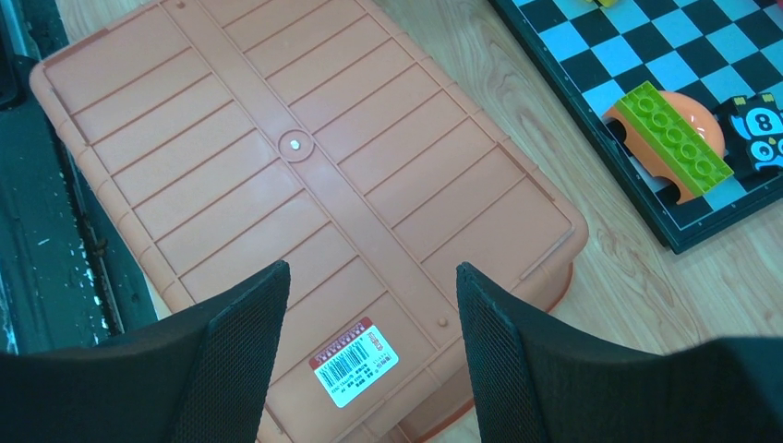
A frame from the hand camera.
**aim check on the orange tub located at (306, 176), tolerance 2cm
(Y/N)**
N.

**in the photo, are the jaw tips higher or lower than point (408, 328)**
Higher.

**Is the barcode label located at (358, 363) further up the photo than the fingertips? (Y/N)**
N.

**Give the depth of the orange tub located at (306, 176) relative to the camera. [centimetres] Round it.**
24

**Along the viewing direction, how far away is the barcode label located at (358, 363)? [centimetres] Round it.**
21

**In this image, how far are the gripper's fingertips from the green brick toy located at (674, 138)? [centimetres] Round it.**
30

